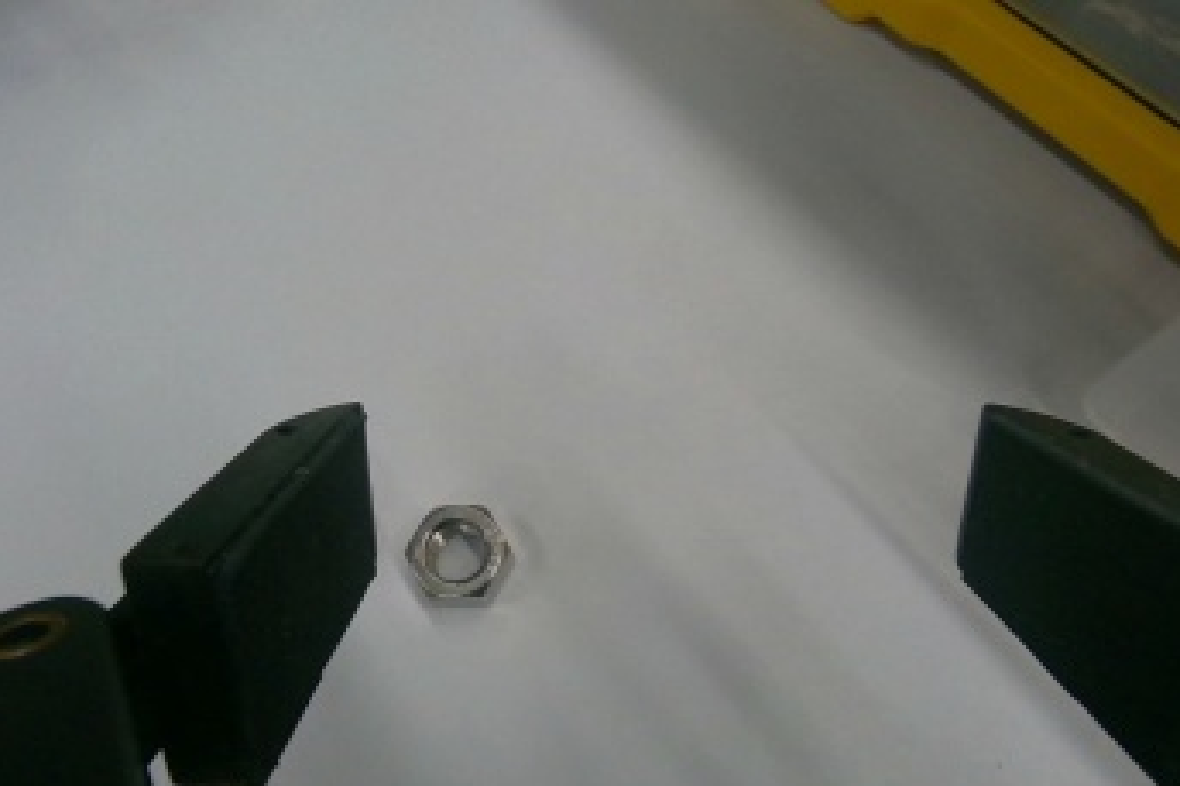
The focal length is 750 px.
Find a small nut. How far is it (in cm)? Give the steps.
Pixel: (468, 523)
Edge pixels: (406, 554), (512, 554)
Size in pixels = 512 - 406 = 106 px
Physical size ≈ 2.3 cm
Distance from the camera = focal length * physical size / size in pixels = 750 * 2.3 / 106 = 16.3 cm
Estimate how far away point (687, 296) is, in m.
0.205
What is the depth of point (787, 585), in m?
0.172
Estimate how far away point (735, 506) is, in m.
0.180
